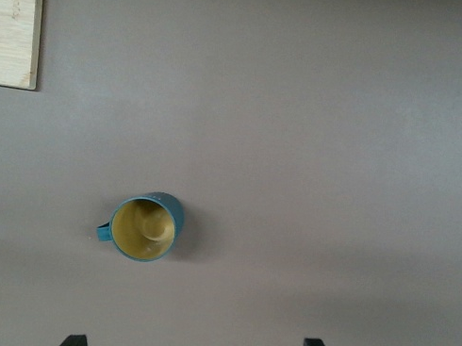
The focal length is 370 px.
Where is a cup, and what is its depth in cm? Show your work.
Location: (143, 228)
Edge pixels: (121, 251), (175, 197)
Size in pixels = √((175 - 121)² + (251 - 197)²) = 76 px
Actual size ≈ 10.9 cm
Depth = focal length × actual size / size in pixels = 370 × 10.9 / 76 = 53.1 cm
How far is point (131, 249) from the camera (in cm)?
48.3
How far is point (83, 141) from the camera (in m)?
0.534
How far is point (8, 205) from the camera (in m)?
0.553
